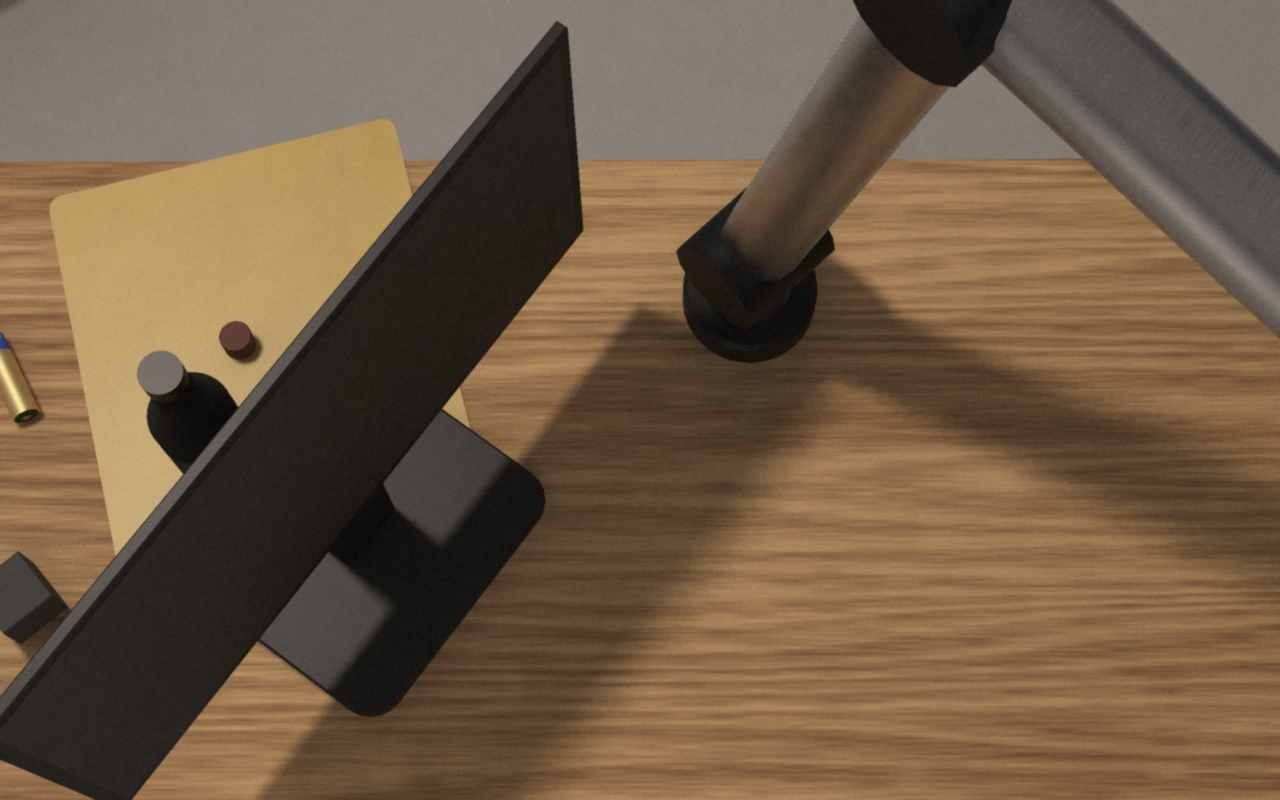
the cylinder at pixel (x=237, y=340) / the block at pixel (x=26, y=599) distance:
0.25 metres
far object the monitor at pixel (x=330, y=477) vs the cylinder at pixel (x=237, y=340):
the cylinder
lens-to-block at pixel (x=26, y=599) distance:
1.49 metres
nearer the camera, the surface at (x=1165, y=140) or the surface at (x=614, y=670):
the surface at (x=1165, y=140)
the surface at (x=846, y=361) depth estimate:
1.59 metres
